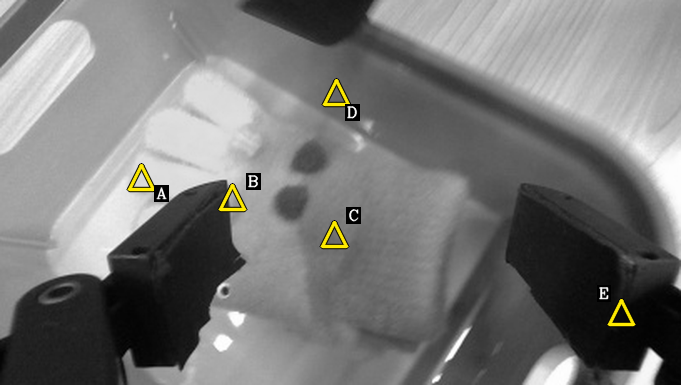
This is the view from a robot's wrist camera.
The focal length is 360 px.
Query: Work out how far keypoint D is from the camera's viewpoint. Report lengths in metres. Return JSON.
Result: {"value_m": 0.186}
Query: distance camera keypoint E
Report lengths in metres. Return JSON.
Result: {"value_m": 0.065}
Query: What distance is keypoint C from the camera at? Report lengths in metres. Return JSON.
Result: {"value_m": 0.127}
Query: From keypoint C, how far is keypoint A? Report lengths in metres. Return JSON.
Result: {"value_m": 0.085}
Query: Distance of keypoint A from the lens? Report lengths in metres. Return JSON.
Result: {"value_m": 0.147}
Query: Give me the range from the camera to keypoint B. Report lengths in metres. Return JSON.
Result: {"value_m": 0.140}
